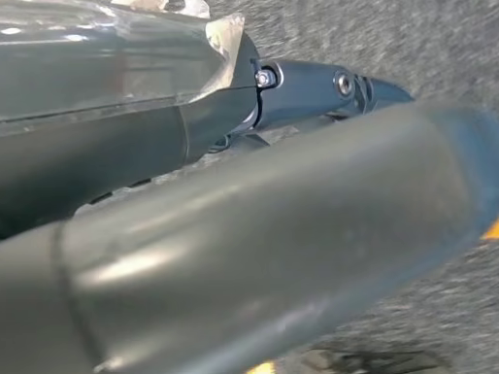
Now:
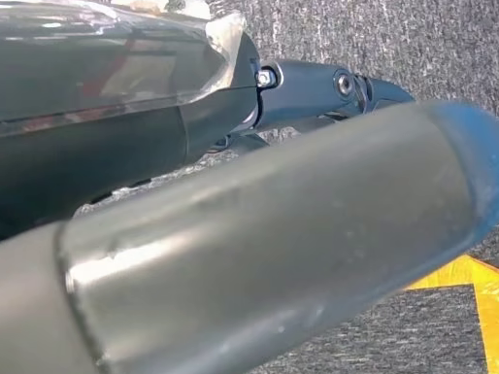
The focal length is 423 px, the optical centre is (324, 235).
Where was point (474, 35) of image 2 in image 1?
out of view
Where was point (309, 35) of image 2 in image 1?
out of view
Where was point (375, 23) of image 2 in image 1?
out of view
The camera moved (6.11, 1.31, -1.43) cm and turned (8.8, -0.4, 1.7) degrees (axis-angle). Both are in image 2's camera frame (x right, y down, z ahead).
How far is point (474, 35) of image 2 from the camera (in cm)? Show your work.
Same point in image 1: out of view, so can't triangulate
Depth by eye ≈ 50.8 cm
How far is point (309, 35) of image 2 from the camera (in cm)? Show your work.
Same point in image 1: out of view, so can't triangulate
Depth by eye ≈ 57.1 cm
